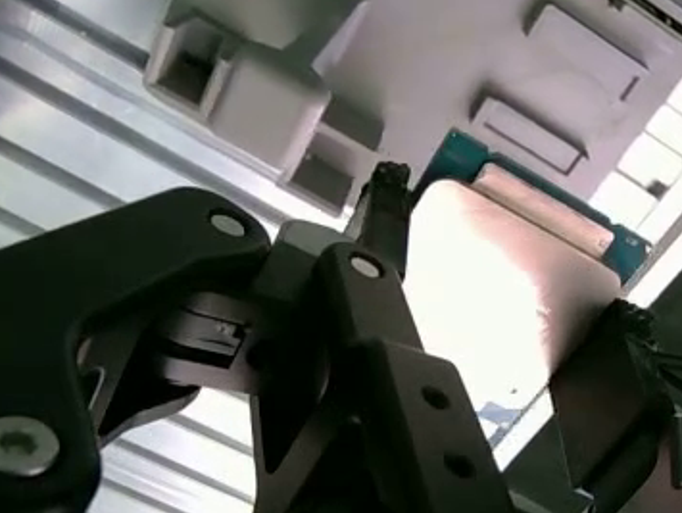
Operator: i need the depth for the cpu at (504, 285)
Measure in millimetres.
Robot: Approximately 144 millimetres.
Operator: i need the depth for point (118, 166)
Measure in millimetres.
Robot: Approximately 418 millimetres.
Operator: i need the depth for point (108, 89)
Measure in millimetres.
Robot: Approximately 400 millimetres.
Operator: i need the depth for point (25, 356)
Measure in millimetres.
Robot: Approximately 75 millimetres.
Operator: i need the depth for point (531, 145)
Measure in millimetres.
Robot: Approximately 361 millimetres.
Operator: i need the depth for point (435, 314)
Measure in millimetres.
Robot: Approximately 145 millimetres.
